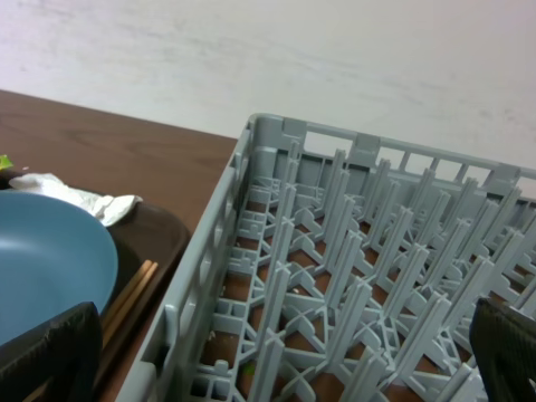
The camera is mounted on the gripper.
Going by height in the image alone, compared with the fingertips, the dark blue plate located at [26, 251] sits higher.
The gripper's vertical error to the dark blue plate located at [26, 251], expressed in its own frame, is 93 mm down.
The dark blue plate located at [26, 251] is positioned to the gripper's left.
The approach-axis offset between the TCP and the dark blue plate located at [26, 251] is 180 mm.
